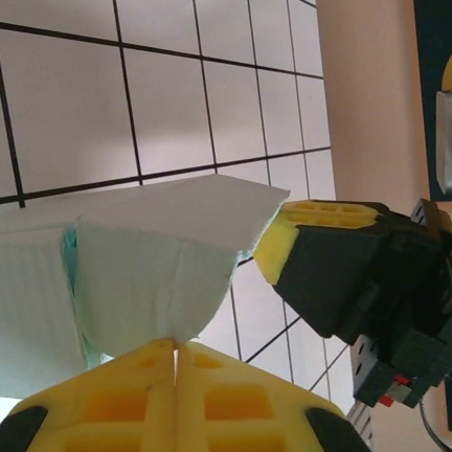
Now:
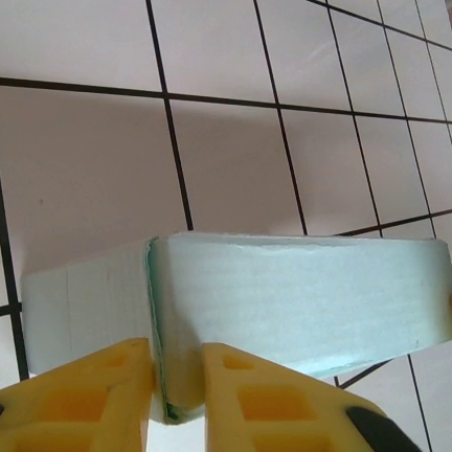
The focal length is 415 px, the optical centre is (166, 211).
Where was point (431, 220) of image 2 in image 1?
[267, 161]
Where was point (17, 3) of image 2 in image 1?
out of view
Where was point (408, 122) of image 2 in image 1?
[257, 71]
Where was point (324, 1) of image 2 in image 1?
out of view
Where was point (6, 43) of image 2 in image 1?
out of view
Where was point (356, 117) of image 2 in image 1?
[205, 61]
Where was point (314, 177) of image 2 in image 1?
[155, 115]
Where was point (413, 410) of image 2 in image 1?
[228, 317]
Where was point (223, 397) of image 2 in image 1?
on the gripper
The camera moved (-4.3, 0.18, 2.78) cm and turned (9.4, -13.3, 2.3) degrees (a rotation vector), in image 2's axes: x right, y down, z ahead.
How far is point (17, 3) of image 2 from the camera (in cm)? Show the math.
Match in image 1: out of view, so can't triangulate
Estimated depth: about 19.7 cm
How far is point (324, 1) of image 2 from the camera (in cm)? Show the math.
Match in image 1: out of view, so can't triangulate
Estimated depth: about 36.3 cm
